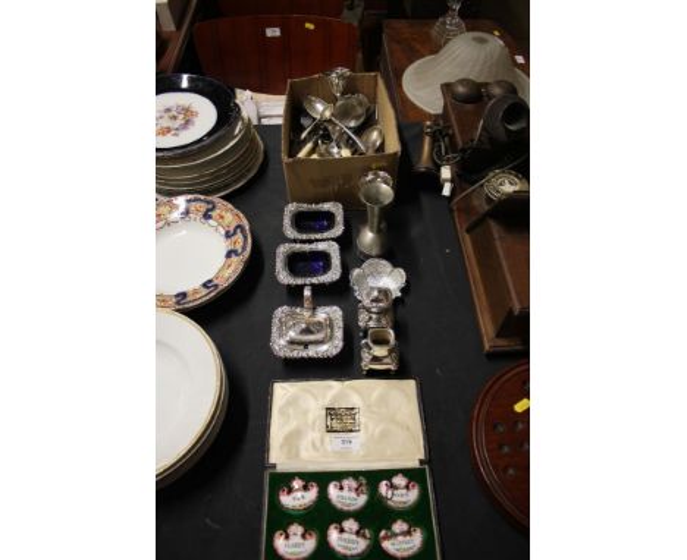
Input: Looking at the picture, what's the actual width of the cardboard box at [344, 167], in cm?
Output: about 23.3cm
